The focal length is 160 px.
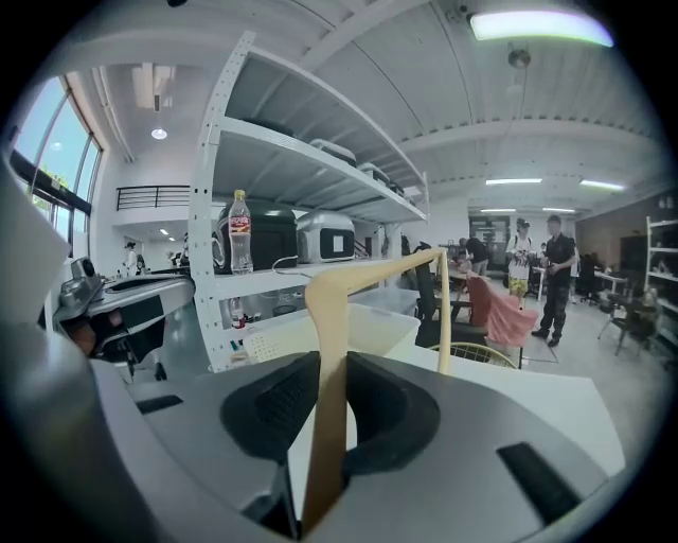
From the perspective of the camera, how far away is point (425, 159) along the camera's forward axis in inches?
98.14

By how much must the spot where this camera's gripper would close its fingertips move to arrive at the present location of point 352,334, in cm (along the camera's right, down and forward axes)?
(5.8, 14.6, 40.1)

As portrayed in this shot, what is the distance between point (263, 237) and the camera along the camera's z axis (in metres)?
0.501

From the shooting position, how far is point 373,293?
5.780 feet

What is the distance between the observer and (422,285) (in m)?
0.976

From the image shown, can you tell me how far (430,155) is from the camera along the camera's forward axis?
2327mm

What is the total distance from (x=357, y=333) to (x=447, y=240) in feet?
17.302

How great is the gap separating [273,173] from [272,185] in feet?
0.455

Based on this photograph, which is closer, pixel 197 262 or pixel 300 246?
pixel 197 262

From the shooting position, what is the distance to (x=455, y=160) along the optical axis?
2321 millimetres

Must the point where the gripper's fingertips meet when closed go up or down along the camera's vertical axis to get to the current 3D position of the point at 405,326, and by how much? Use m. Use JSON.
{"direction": "down", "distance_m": 0.085}

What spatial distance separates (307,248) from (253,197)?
1.746ft

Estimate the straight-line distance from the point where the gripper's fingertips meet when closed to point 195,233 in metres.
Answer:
0.364

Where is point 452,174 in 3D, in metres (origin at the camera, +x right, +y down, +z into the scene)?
(2.678, -2.306, 2.863)

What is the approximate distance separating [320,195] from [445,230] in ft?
16.213

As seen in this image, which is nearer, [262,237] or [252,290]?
[252,290]

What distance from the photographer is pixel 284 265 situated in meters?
0.566

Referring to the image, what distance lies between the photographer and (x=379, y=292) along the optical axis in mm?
1817

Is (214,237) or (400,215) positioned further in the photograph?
(400,215)

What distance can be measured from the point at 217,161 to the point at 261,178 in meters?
0.217

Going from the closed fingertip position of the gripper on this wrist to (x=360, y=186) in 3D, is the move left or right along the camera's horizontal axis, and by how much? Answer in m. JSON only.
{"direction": "right", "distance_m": 0.137}

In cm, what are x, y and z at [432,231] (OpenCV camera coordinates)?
(304.2, -135.0, 454.9)

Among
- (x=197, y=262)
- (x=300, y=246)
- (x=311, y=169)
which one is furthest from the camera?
(x=300, y=246)

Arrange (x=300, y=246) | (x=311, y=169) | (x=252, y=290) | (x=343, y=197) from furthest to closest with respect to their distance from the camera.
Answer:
(x=343, y=197) → (x=300, y=246) → (x=311, y=169) → (x=252, y=290)

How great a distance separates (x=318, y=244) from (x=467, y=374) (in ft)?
2.345

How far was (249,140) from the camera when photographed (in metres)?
0.331

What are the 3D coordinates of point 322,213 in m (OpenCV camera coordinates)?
(-0.069, -0.292, 0.742)
